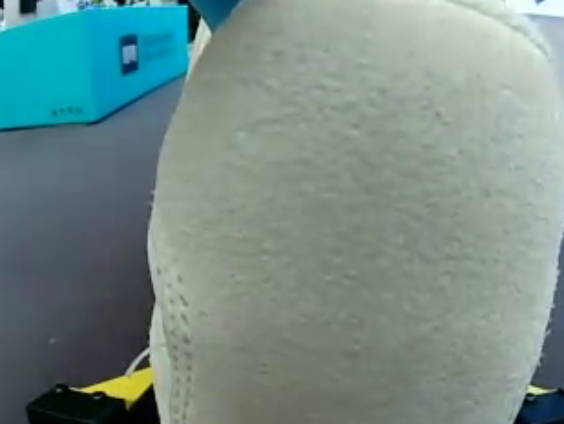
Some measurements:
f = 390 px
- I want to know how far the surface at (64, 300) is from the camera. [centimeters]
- 16.3 centimeters from the camera.
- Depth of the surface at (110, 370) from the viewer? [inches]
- Roughly 5.1 inches.
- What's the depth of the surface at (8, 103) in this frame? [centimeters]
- About 41.2 centimeters.
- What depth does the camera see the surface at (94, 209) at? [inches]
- The camera is 9.5 inches from the surface at (94, 209).
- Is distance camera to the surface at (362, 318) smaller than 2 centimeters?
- No.
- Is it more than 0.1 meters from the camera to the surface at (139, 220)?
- Yes.
